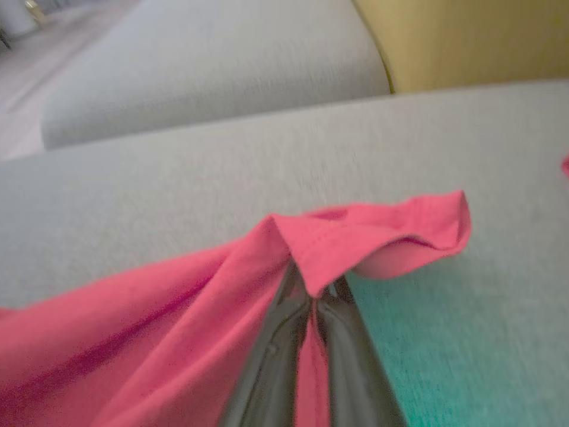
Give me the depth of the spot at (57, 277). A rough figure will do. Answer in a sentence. The estimated depth of the spot at (57, 277) from the camera is 18 centimeters.
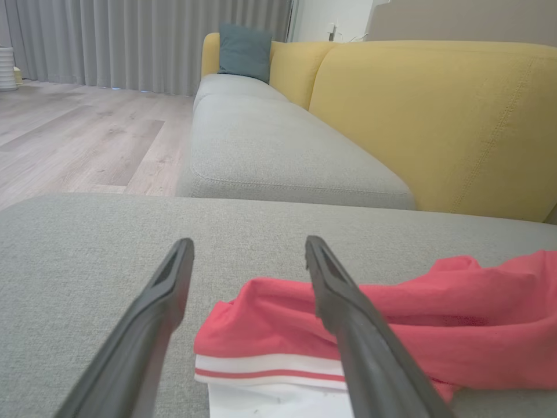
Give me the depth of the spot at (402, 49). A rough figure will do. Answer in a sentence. The estimated depth of the spot at (402, 49) from the camera is 93 centimeters.
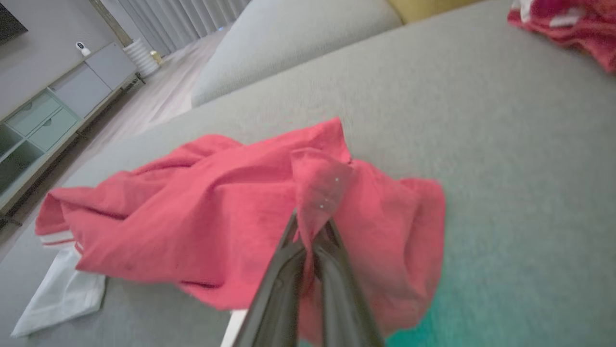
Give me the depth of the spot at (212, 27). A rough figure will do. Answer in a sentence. The estimated depth of the spot at (212, 27) from the camera is 321 centimeters.
